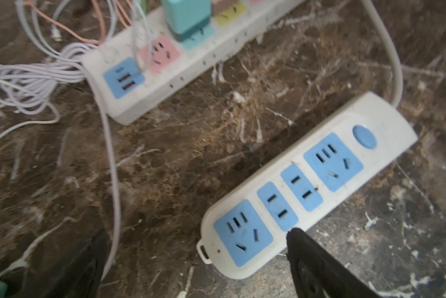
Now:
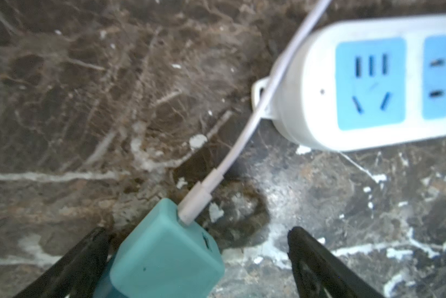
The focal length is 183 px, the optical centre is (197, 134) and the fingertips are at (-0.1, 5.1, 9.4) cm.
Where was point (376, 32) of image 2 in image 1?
[230, 205]
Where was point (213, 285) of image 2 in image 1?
out of view
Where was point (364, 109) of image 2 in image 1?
[246, 246]
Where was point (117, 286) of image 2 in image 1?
out of view
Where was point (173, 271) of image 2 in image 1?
out of view
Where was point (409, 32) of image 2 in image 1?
[246, 194]
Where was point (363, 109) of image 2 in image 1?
[246, 247]
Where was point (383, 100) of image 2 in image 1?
[254, 235]
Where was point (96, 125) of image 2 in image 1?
out of view
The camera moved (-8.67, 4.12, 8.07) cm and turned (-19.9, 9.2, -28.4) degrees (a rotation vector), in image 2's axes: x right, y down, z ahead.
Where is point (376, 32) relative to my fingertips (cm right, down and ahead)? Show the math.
Same point in image 1: (230, 205)
Lens distortion: small
With the camera's turn undone = (230, 205) rotated by (19.9, -9.2, 28.4) degrees = (180, 140)
Parallax in x = 180 - 376 = -196 px
Pixels from centre = 180 - 197 = -17 px
Depth = (focal length × move right - pixels from centre × move ahead) / parallax = (183 × (-8.67) - (-17) × 8.07) / (-196) = (-1586.61 - (-137.19)) / (-196) = -1449.42 / (-196) = 7.4 cm
Right of the camera ≈ 7.3 cm
Down from the camera ≈ -3.9 cm
From the fingertips = (right, down, depth) - fingertips = (7.3, -3.9, 7.4) - (-0.1, 5.1, 9.4) = (7.4, -9.0, -2.0) cm
Would the fingertips close on that exact spot? no
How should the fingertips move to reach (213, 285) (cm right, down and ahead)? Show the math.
Same point in image 1: out of view, so can't triangulate
Depth by eye ≈ 8.1 cm
Right of the camera ≈ 0.7 cm
Down from the camera ≈ 6.2 cm
From the fingertips = (right, down, depth) - fingertips = (0.7, 6.2, 8.1) - (-0.1, 5.1, 9.4) = (0.8, 1.1, -1.3) cm
Would the fingertips close on that exact spot? yes
